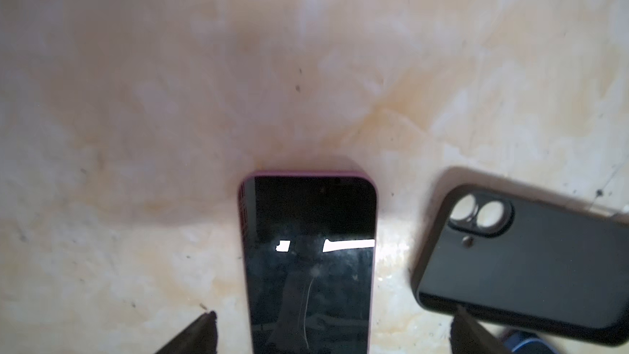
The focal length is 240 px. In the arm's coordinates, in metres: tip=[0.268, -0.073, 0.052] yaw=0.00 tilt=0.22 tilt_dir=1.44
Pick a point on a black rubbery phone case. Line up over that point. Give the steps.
Black rubbery phone case: pixel (556, 275)
Going straight down, the gripper lands at: (328, 264)
Gap right in the picture ≈ 0.140 m
Gap up in the picture ≈ -0.012 m
Picture right, in the arm's axes = (cos(yaw), sin(yaw)) = (cos(0.00), sin(0.00)) = (1.000, 0.000)
Picture up, in the arm's axes = (-sin(yaw), cos(yaw)) = (0.000, 1.000)
Move = gap right × picture right + gap up × picture up = 0.140 × (1.000, 0.000) + (-0.012) × (0.000, 1.000) = (0.140, -0.012) m
Target = tip + move = (0.268, -0.073) + (0.140, -0.012) = (0.408, -0.085) m
Length of the move = √(0.140² + (-0.012)²) = 0.141 m
Lined up to begin with (within 0.02 m)? 0.141 ≥ 0.02, so no
